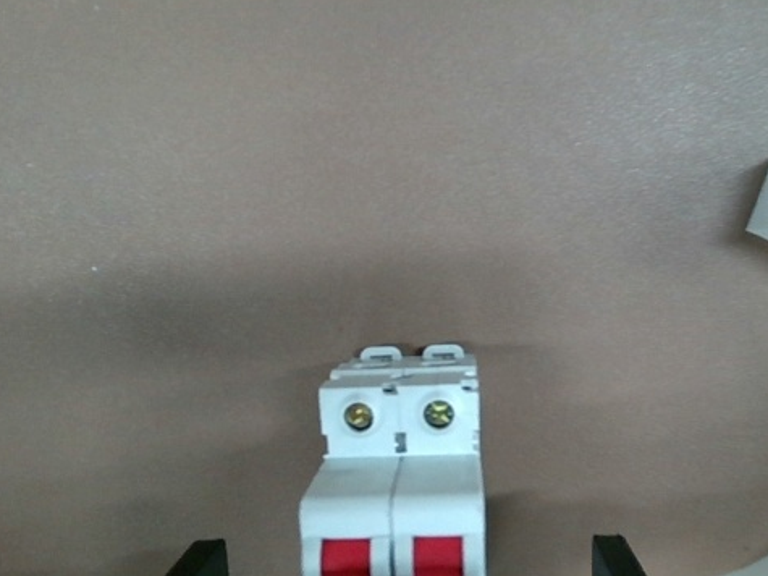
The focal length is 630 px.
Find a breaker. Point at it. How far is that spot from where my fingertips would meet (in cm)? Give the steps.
Where the fingertips would meet: at (410, 549), depth ~ 16.4 cm
Breaker: at (392, 505), depth ~ 12.0 cm
Forward = object depth - fingertip depth = 12.0 - 16.4 = -4.4 cm
Right of the fingertips ~ -0.1 cm
Down from the fingertips ~ -2.4 cm
Total distance = sqrt(forward**2 + right**2 + down**2) = sqrt((-4.4)**2 + (-0.1)**2 + (-2.4)**2) = 5.0 cm
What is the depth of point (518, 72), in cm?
16.7
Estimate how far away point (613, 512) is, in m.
0.186
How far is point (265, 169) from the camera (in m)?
0.172
